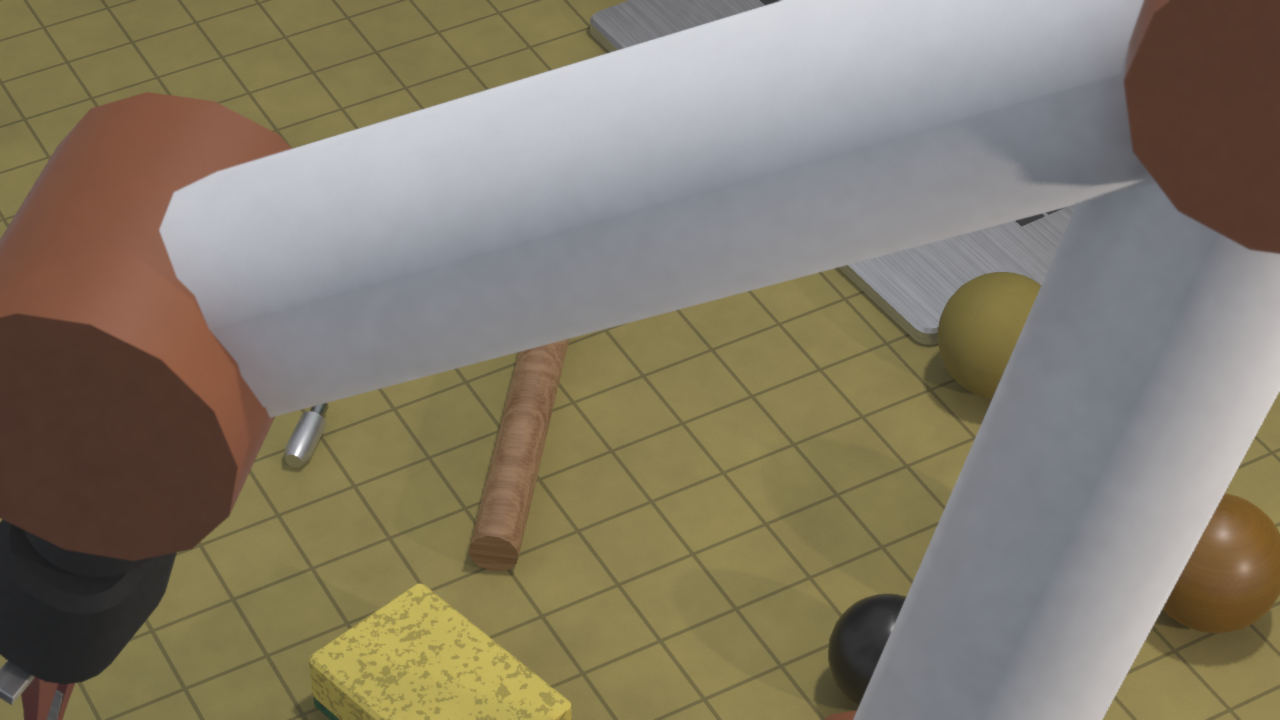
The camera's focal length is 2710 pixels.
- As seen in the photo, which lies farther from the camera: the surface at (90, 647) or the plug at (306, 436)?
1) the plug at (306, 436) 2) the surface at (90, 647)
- 1
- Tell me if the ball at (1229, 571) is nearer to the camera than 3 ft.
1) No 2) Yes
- 1
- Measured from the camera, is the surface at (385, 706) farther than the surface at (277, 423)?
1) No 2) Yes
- 1
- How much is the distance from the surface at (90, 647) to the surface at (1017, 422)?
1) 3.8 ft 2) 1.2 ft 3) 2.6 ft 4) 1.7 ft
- 2
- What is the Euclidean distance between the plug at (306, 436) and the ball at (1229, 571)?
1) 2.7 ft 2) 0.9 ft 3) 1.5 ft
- 3
